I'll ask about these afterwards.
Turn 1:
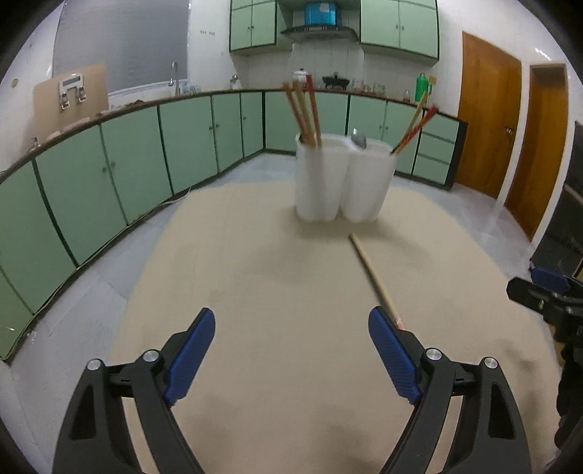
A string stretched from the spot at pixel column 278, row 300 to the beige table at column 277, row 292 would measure 1.2 cm.
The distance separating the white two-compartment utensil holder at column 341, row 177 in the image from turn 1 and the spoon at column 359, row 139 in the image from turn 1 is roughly 8.7 cm.
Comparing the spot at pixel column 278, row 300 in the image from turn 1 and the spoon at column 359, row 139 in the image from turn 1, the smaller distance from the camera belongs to the spot at pixel column 278, row 300 in the image from turn 1.
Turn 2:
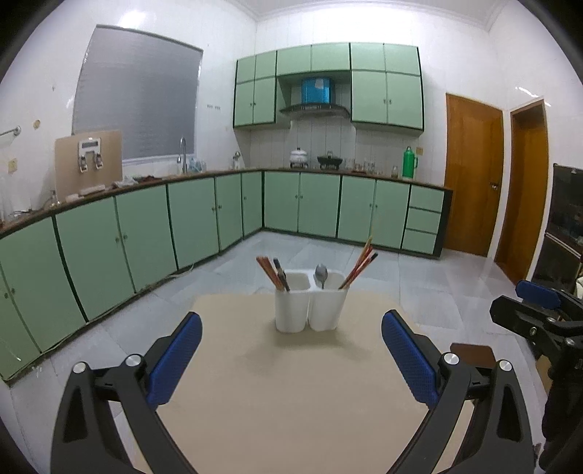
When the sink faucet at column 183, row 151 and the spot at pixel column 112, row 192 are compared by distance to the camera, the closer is the spot at pixel column 112, row 192.
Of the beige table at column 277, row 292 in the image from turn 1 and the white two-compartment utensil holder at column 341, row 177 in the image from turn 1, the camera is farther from the white two-compartment utensil holder.
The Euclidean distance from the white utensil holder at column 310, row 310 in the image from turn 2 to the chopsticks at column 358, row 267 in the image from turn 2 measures 14.0 cm.
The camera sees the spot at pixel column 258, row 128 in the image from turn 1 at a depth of 218.3 cm.
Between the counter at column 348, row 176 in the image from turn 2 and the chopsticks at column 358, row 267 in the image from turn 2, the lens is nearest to the chopsticks.
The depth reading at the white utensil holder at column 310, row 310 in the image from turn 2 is 45.9 cm.
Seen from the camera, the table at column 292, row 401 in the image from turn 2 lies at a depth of 30.8 cm.
